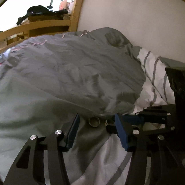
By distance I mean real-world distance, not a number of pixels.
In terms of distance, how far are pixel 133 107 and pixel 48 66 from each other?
251 mm

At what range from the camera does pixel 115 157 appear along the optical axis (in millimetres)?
100

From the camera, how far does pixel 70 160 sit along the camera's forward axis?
9.1cm

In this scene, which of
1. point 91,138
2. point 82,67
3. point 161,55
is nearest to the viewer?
point 91,138

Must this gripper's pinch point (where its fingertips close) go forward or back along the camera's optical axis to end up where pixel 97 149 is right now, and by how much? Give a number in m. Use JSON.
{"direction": "back", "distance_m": 0.018}

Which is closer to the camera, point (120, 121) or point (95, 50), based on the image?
point (120, 121)

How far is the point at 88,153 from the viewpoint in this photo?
0.103 m

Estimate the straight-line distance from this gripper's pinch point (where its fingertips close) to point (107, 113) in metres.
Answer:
0.037

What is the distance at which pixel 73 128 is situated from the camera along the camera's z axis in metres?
0.088

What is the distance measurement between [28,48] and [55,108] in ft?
1.183

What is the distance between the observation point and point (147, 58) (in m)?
0.298

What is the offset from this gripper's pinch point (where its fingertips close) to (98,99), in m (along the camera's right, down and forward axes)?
(0.004, -0.025, 0.052)

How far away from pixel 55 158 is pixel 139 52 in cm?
45.4

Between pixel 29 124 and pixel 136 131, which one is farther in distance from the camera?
pixel 29 124

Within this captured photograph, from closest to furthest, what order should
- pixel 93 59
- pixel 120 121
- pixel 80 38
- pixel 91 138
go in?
pixel 120 121, pixel 91 138, pixel 93 59, pixel 80 38

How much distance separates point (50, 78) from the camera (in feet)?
0.628

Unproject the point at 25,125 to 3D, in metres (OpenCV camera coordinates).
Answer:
(-0.107, 0.050, 0.102)

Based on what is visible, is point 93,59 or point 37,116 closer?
point 37,116

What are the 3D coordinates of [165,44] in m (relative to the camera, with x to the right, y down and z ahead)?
(0.563, -0.388, 0.427)

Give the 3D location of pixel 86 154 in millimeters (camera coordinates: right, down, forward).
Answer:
(-10, 88, 102)

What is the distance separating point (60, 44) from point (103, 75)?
0.290 meters

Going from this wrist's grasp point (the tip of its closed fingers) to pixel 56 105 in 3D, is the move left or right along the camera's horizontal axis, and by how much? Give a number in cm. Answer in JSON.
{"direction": "left", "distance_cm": 6.5}

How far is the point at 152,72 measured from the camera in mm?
272

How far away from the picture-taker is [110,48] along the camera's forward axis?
1.071ft

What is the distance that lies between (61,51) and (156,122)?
383 millimetres

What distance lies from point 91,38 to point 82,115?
0.569 metres

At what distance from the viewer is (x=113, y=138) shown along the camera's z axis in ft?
0.421
